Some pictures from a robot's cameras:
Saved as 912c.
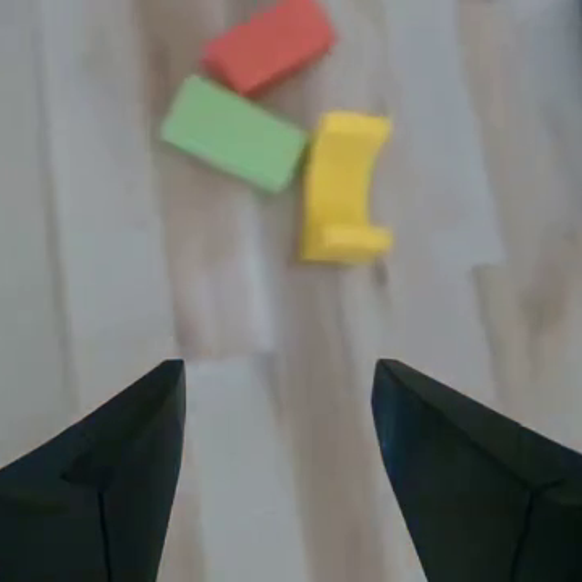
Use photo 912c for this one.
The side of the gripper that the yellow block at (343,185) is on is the right.
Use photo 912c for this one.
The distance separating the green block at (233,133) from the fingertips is 15.2 cm.
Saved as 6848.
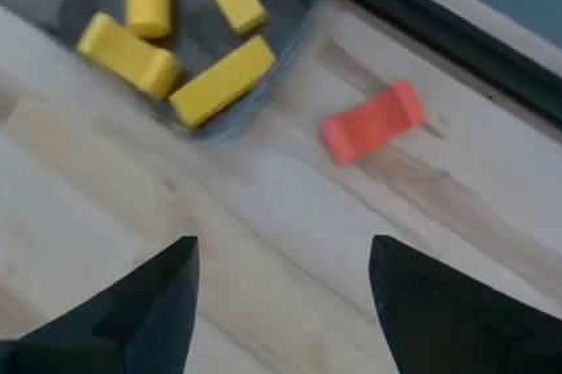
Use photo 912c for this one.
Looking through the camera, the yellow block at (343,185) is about 23.7 cm away.
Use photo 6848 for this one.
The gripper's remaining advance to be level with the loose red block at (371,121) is 17.5 cm.
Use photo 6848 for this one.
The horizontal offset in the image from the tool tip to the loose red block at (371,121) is 6.9 cm to the right.
